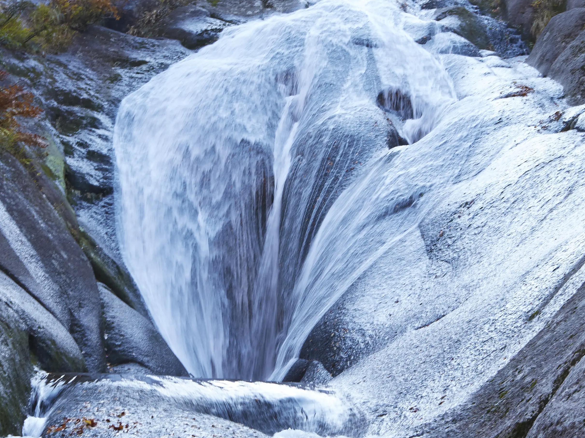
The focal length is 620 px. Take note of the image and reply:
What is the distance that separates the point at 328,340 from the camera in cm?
657

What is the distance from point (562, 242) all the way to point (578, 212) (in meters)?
0.48

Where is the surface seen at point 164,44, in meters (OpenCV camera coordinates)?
(-2.94, -4.03, 14.40)

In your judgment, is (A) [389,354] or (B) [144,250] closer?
(A) [389,354]

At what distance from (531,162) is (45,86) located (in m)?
8.64

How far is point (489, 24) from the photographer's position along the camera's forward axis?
1513 cm

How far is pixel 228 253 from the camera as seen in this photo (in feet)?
32.1

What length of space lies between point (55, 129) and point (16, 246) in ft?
14.6

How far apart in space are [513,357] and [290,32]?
10.2 m

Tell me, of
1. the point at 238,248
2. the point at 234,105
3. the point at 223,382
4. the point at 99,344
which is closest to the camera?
the point at 223,382

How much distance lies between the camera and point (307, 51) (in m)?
12.6

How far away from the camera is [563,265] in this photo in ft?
16.4

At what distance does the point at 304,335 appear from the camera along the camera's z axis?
281 inches

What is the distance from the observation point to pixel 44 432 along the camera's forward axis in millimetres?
4451

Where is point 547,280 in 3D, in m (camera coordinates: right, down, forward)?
(2.08, 0.51, 4.99)

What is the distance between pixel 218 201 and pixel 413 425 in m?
6.40

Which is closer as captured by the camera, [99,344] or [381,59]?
[99,344]

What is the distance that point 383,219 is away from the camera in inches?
305

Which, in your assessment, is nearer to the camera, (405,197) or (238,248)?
(405,197)

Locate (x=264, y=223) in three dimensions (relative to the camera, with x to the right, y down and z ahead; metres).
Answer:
(-0.43, 0.07, 9.99)

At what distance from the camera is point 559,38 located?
38.3ft

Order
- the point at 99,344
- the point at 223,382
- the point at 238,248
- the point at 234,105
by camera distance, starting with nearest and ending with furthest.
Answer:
the point at 223,382 → the point at 99,344 → the point at 238,248 → the point at 234,105

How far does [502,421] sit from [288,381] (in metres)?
3.11
